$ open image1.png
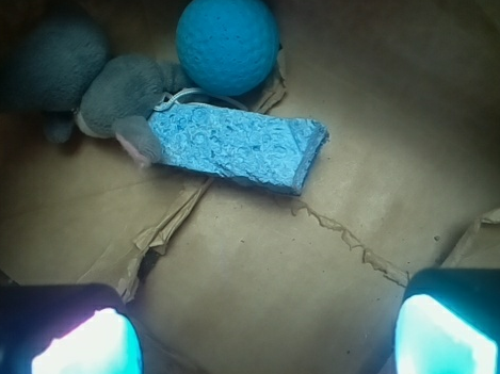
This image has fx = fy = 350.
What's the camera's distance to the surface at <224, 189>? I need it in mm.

156

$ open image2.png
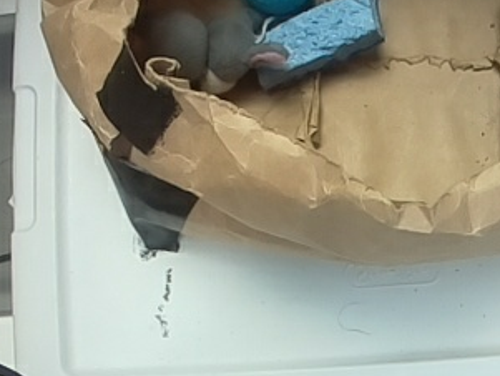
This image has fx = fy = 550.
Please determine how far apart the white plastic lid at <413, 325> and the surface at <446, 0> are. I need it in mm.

182

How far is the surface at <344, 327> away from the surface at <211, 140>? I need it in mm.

147

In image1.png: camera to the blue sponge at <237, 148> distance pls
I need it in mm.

130

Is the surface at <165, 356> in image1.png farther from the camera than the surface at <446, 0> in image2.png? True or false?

false

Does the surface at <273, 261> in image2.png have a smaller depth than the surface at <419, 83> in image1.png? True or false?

false

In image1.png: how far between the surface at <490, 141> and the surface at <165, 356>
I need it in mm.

171

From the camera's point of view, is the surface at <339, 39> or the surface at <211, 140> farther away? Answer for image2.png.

surface at <339, 39>

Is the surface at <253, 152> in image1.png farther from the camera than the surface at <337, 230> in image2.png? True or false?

false

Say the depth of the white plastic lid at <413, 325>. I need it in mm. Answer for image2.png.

274

